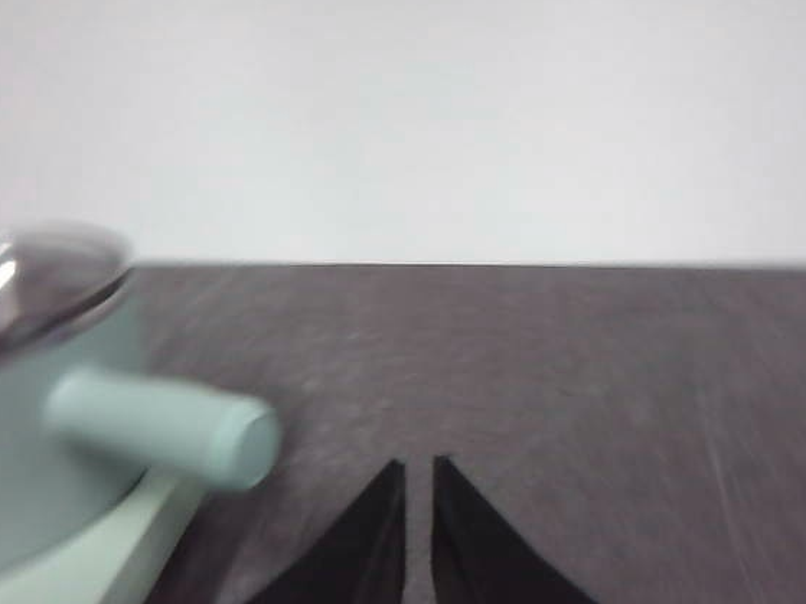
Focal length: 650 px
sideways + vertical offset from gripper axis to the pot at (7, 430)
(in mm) Left by 148 mm / down by 48 mm
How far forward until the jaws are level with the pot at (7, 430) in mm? ~102 mm
